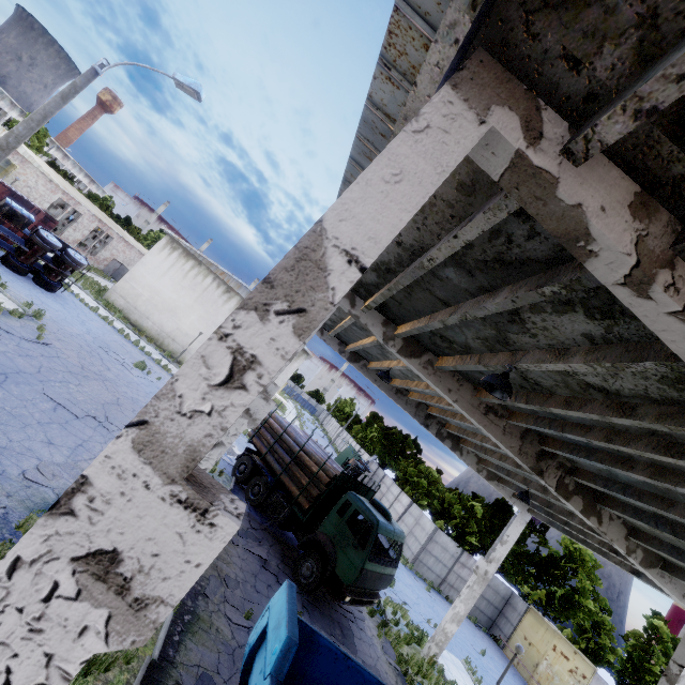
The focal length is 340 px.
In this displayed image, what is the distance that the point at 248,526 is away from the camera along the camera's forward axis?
13547 mm

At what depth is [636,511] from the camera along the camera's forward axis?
25.7 feet

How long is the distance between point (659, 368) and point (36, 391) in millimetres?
15047

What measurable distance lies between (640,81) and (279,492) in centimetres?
1563

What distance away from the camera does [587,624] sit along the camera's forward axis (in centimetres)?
2998

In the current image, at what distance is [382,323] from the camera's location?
26.8 feet

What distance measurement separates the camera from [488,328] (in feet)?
18.2

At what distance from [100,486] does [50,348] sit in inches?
662

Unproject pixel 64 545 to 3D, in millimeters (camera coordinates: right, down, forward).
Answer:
(-1300, 949, 1603)

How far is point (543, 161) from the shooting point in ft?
7.17

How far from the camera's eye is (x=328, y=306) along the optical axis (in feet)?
6.20

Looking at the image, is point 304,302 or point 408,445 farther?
point 408,445

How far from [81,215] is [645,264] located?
4430cm

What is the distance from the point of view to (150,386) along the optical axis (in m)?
19.2

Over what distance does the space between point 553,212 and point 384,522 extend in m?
12.7

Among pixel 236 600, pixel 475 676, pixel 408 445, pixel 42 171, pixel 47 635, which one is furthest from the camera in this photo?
pixel 408 445

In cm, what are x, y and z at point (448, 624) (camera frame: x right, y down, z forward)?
(464, 1229, 1493)

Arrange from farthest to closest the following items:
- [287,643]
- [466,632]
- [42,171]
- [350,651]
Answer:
[42,171]
[466,632]
[350,651]
[287,643]

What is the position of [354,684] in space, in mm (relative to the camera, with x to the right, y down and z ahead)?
(182, 5062, 5070)

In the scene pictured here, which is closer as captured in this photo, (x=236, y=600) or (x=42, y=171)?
(x=236, y=600)

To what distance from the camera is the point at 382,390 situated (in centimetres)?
1523

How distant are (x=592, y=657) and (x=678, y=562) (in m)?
33.0
